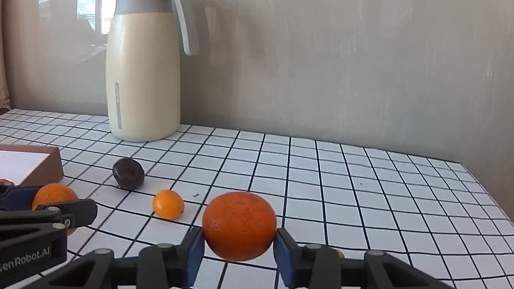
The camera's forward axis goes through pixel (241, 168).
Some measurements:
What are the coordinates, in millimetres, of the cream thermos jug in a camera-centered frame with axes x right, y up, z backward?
-150, 174, -407
